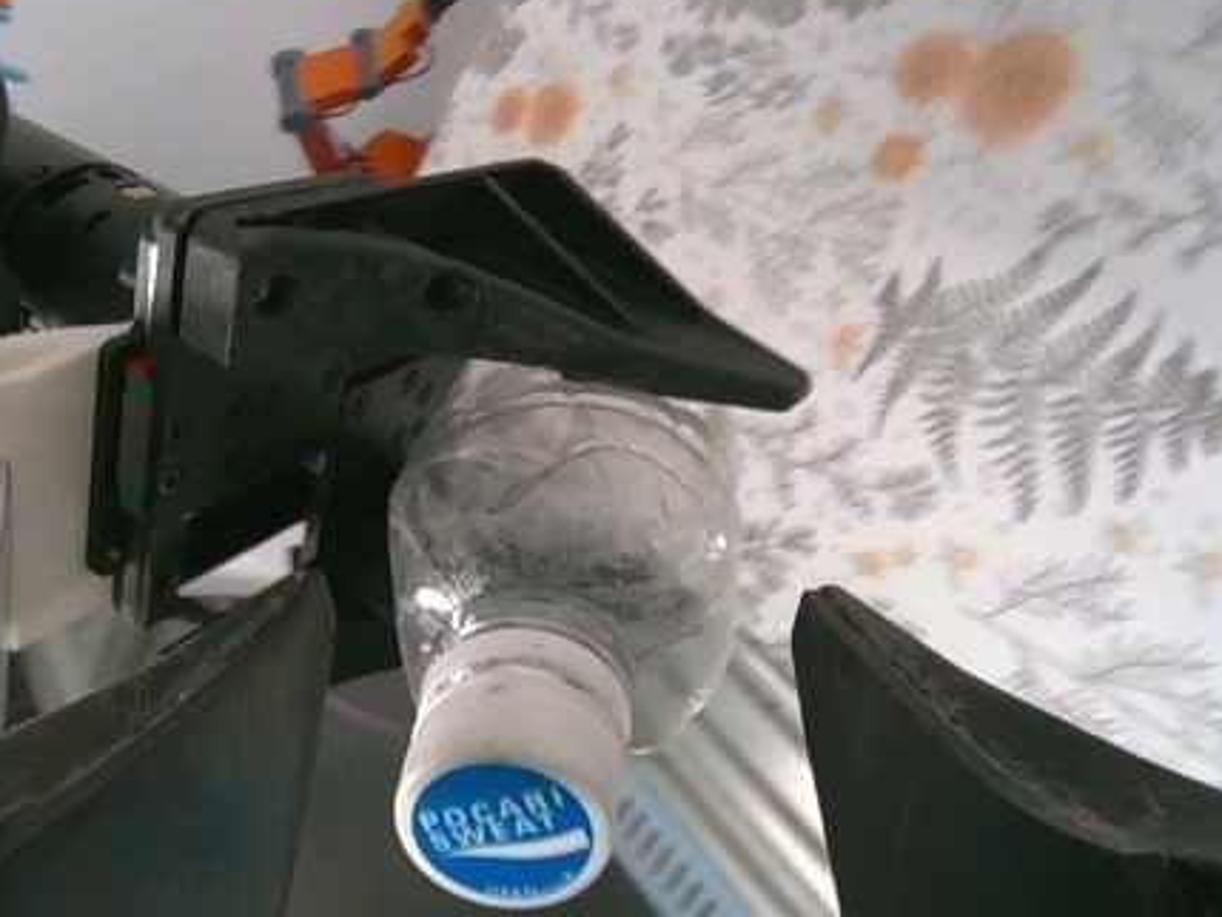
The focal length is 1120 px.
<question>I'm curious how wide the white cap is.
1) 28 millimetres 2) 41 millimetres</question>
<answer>1</answer>
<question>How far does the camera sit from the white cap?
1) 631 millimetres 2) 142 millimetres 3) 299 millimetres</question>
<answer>2</answer>
